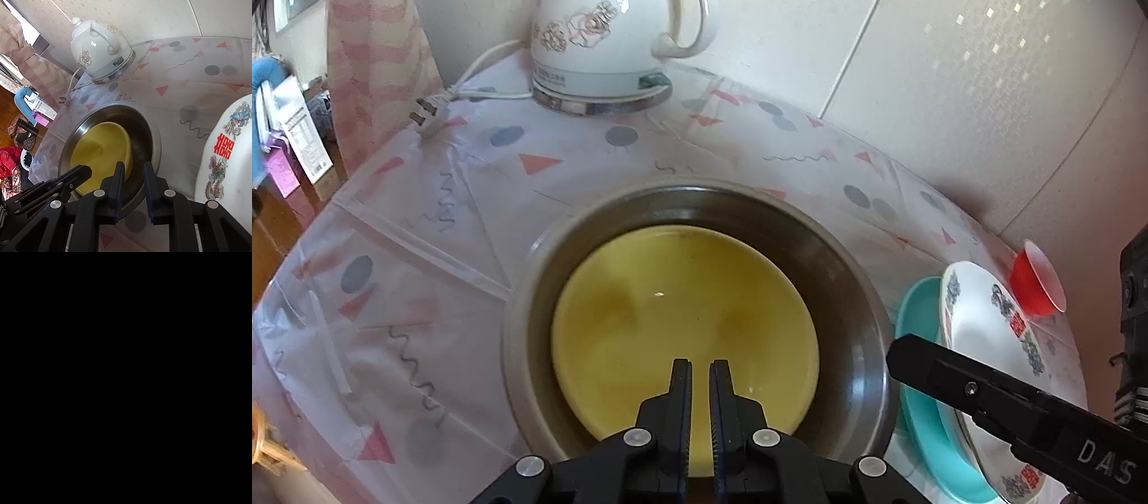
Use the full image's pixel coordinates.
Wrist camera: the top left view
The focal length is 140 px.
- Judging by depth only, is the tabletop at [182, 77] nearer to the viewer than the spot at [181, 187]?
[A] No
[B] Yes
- [A] No
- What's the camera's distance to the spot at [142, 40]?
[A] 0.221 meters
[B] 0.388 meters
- [B] 0.388 meters
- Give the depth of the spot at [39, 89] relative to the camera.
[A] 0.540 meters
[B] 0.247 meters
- [A] 0.540 meters
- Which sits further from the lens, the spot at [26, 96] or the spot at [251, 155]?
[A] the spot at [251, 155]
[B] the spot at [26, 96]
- [B] the spot at [26, 96]
